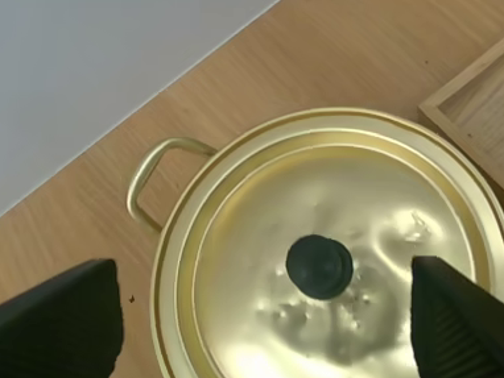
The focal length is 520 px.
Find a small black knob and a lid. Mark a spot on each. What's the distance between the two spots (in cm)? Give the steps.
Small black knob: pixel (319, 266), depth ~ 20.8 cm
Lid: pixel (308, 339), depth ~ 22.5 cm
Gap in the image plane ~ 3.6 cm
Depth gap = 22.5 - 20.8 = 1.7 cm
Distance = sqrt(gap in the image plane**2 + depth gap**2) = sqrt(3.6**2 + 1.7**2) = 4.0 cm
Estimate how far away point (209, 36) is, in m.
0.375
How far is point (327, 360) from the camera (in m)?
0.222
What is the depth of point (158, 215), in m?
0.347
